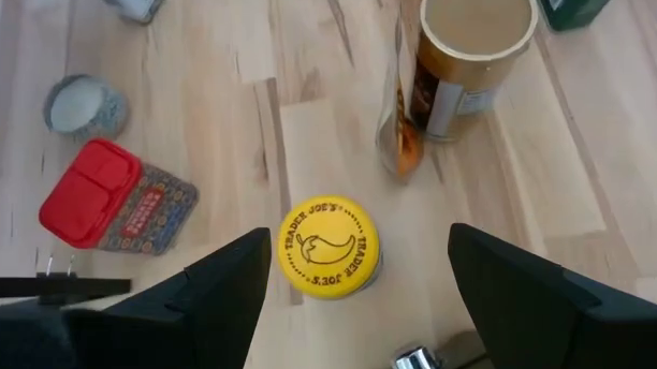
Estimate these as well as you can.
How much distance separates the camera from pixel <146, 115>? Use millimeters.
323 mm
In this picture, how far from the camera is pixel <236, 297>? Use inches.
3.2 in
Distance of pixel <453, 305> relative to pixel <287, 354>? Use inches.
4.9 in
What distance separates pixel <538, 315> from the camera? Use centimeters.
6.7 cm
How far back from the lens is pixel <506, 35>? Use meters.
0.173 m
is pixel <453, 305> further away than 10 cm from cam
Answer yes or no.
yes
